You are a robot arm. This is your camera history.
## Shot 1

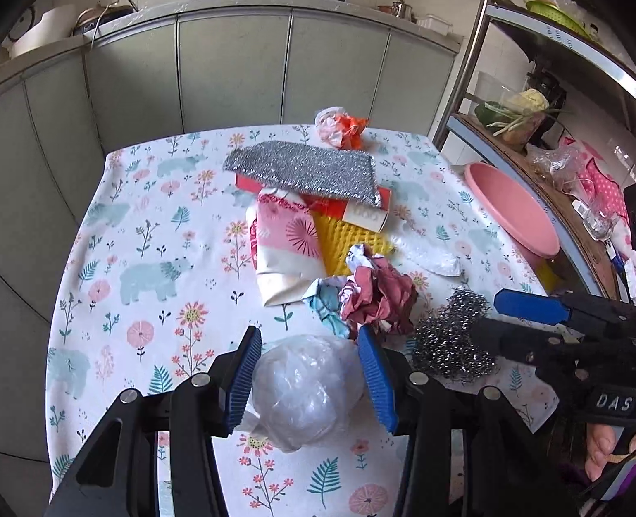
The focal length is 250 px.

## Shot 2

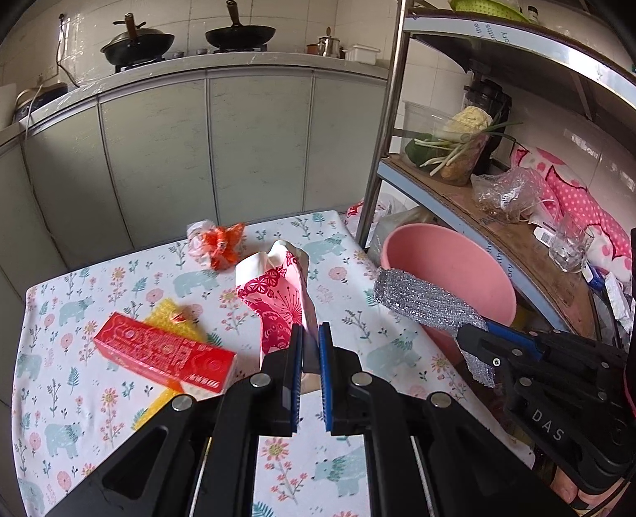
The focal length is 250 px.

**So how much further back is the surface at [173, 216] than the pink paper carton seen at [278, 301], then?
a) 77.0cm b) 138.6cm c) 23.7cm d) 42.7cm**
a) 77.0cm

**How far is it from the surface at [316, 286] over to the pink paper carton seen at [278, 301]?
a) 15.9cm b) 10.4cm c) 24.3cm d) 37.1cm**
a) 15.9cm

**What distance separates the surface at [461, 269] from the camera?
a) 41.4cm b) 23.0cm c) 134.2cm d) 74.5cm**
a) 41.4cm

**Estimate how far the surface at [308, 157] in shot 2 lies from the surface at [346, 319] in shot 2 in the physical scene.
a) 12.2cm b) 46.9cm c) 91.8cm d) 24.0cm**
c) 91.8cm

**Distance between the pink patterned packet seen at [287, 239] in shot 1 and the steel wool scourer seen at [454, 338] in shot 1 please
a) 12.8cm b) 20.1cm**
a) 12.8cm

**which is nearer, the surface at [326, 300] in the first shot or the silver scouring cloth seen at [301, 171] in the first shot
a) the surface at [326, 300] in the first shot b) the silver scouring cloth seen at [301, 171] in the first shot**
a) the surface at [326, 300] in the first shot

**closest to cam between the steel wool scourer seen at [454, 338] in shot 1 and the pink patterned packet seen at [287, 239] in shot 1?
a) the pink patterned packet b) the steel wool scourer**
b) the steel wool scourer

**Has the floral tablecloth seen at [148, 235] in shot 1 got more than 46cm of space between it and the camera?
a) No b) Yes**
a) No

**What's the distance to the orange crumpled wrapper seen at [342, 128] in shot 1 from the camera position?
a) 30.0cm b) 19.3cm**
a) 30.0cm

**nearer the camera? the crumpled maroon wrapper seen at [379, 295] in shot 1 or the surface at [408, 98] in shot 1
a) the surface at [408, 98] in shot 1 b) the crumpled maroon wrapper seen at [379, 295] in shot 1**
b) the crumpled maroon wrapper seen at [379, 295] in shot 1

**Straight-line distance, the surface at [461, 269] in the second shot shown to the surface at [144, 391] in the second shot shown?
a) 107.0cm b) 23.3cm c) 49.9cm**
c) 49.9cm

